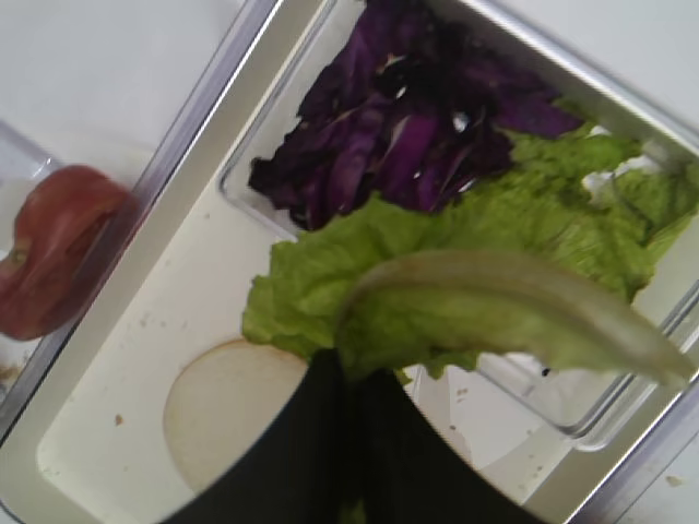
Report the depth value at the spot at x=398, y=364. The camera is 0.109 m from the spot at x=398, y=364.
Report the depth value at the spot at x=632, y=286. The camera is 0.242 m from the spot at x=632, y=286.
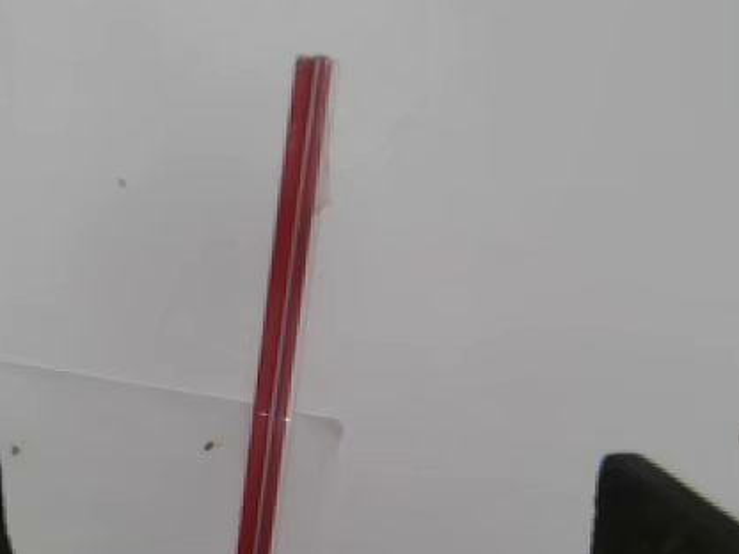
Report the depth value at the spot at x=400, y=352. The camera is 0.268 m from the spot at x=400, y=352.
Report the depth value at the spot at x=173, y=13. The camera is 0.237 m from the spot at x=173, y=13.
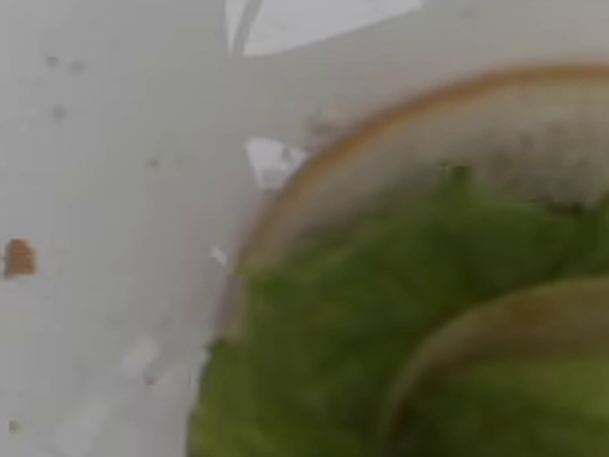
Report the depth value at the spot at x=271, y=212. The camera is 0.151 m from the spot at x=271, y=212.
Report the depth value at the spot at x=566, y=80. The camera is 0.138 m from the spot at x=566, y=80.
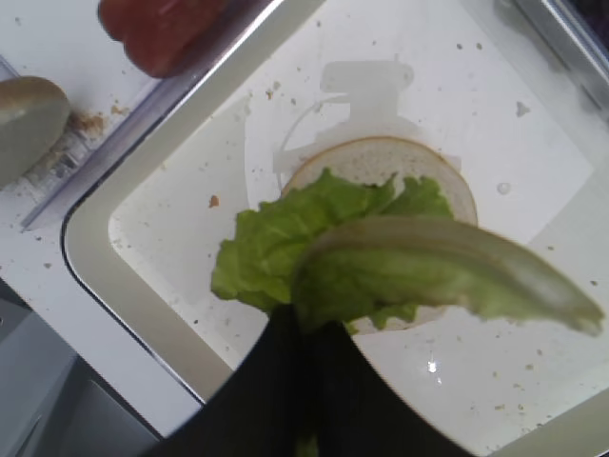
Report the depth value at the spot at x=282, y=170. The camera is 0.228 m from the spot at x=282, y=170.
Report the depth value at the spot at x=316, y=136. The camera is 0.221 m from the spot at x=316, y=136.
